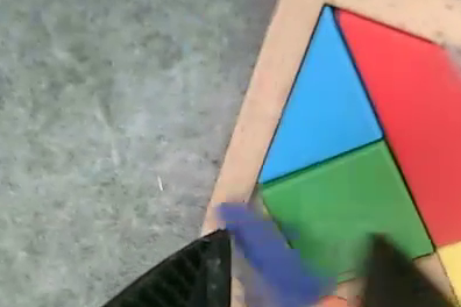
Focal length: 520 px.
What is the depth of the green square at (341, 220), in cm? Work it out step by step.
True span ~ 3.4 cm
Opposite edges: (289, 240), (409, 195)
Span in the image = sqrt((409 - 289)**2 + (240 - 195)**2) = 128 px
Distance = focal length * true span / span in the image = 520 * 3.4 / 128 = 13.8 cm
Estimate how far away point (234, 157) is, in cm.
13.6
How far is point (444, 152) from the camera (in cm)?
12.8
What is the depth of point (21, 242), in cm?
16.5
